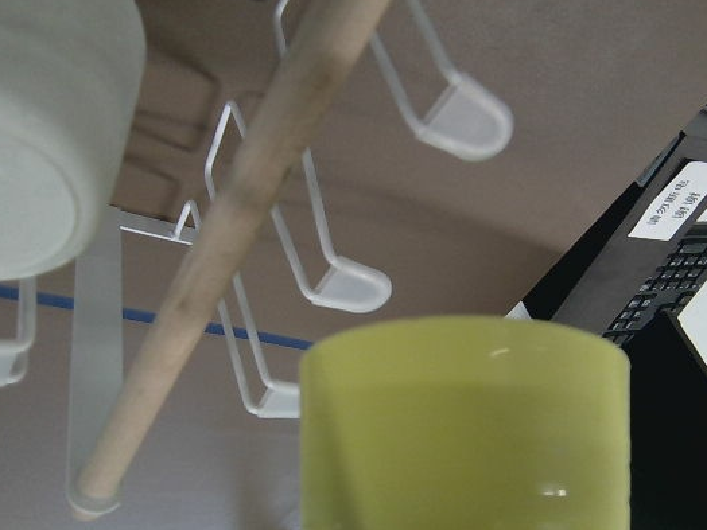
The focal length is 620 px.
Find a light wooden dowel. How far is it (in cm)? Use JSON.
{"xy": [338, 23], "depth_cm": 12.1}
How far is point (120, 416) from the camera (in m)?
0.197
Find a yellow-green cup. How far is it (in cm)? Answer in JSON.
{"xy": [465, 439], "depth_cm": 10.2}
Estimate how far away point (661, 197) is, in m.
0.509
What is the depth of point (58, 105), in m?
0.134
